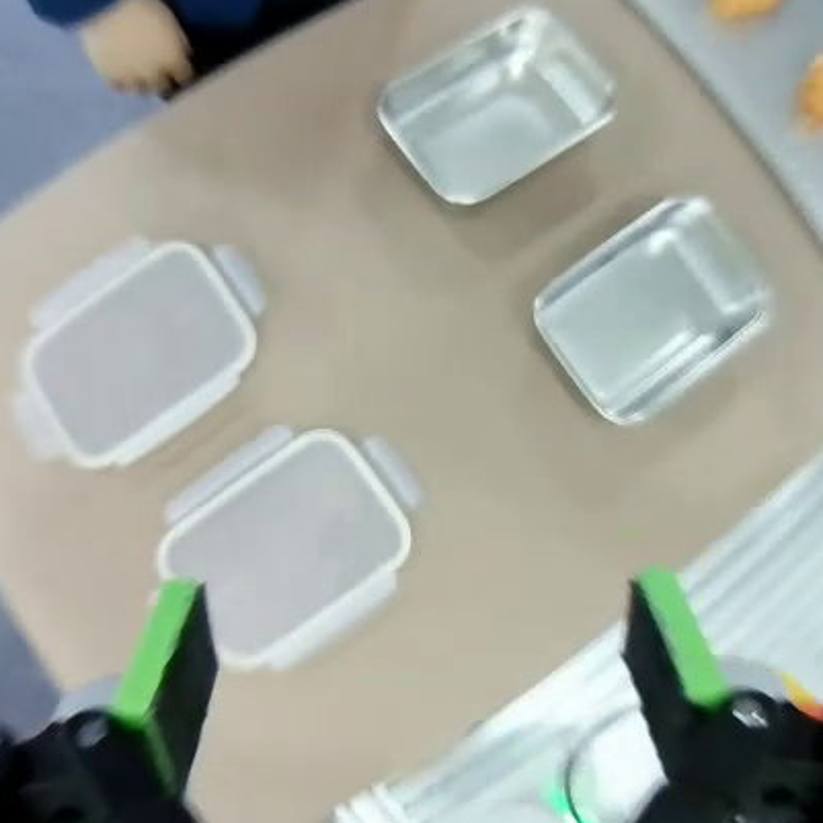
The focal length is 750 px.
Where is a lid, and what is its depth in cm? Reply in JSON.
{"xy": [300, 544], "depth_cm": 57.8}
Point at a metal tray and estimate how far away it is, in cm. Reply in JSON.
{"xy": [518, 93], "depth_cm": 64.3}
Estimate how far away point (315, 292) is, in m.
0.605
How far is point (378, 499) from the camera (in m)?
0.587
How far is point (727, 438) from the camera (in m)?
0.614
